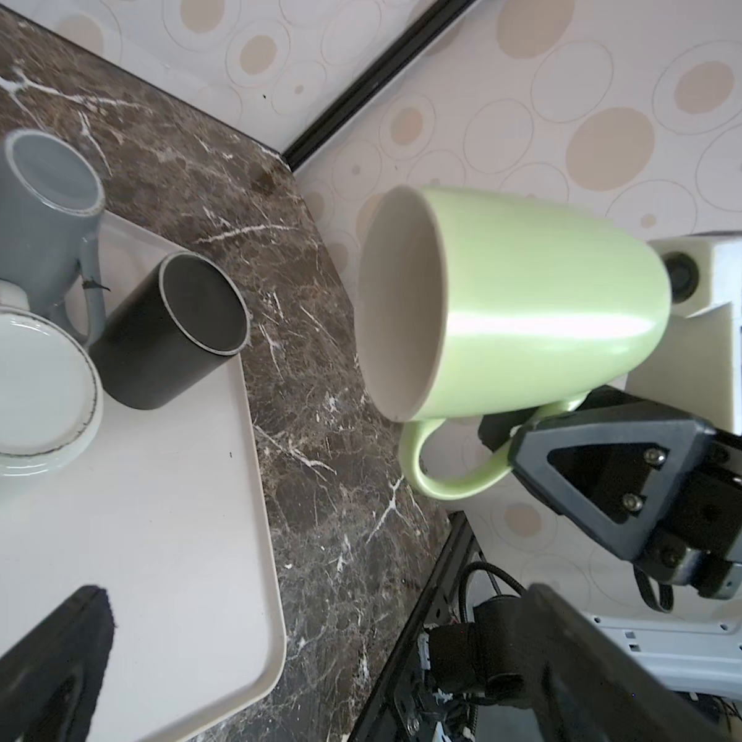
The photo shows the upside-down grey mug at (6, 224), relative to the upright black mug at (173, 341), on the left.
Since the tray at (45, 579) won't move, the upright black mug at (173, 341) must go to the left in the image to meet it.
In image terms, the vertical direction the tray at (45, 579) must move to reach the upright black mug at (173, 341) is up.
The answer for where the tray at (45, 579) is vertically in the image relative to the upside-down grey mug at (6, 224) is down.
